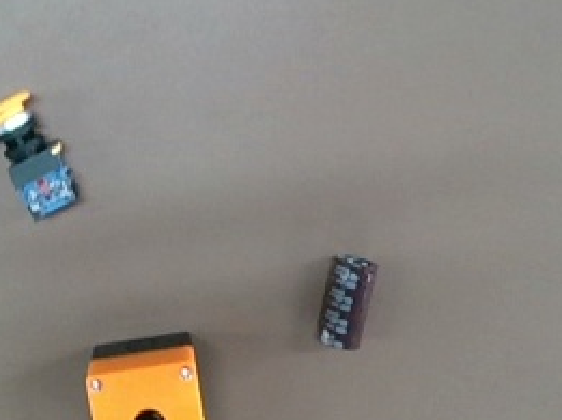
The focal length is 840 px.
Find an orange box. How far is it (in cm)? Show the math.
Pixel: (141, 380)
Opposite edges: (93, 418), (201, 401)
Apparent size = √((201 - 93)² + (418 - 401)²) = 109 px
Real size ≈ 7.2 cm
Depth = focal length × real size / apparent size = 840 × 7.2 / 109 = 55.5 cm
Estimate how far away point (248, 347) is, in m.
0.603
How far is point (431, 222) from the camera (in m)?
0.595
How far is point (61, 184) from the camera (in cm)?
55.1
